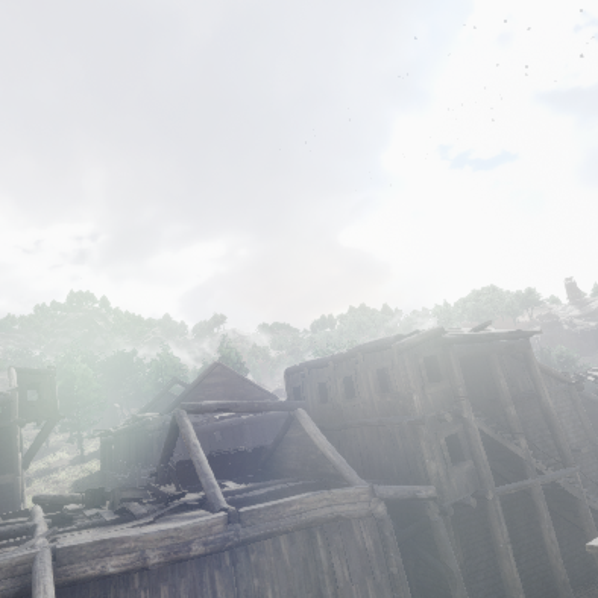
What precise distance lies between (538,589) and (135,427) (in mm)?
24773

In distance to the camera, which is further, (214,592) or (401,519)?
(401,519)

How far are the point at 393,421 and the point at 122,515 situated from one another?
9901 mm

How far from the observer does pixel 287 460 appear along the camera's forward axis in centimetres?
2046

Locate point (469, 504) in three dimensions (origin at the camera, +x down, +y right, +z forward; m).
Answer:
(6.85, 5.55, 17.31)

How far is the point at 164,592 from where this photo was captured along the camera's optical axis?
40.1ft

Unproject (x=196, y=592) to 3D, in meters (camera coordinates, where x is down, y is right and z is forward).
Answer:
(7.43, -2.67, 12.56)

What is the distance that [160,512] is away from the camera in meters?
14.5

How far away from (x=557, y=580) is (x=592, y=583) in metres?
4.95

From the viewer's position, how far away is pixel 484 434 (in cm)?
1926

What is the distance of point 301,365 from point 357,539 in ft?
33.9

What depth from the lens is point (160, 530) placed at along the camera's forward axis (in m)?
12.6

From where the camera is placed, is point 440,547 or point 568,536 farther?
point 568,536

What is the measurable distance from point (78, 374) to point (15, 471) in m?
22.0

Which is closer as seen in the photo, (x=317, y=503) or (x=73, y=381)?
(x=317, y=503)

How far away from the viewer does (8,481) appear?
24167mm

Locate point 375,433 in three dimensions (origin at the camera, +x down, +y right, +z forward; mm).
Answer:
(5263, 2855, 19752)

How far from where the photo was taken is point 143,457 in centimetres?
3445

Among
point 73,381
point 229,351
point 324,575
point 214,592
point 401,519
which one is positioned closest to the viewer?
point 214,592

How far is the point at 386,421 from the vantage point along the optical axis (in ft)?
62.5

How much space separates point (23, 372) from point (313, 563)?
21.8 meters

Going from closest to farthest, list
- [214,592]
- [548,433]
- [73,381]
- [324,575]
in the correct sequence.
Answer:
[214,592] → [324,575] → [548,433] → [73,381]

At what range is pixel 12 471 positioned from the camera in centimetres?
2450
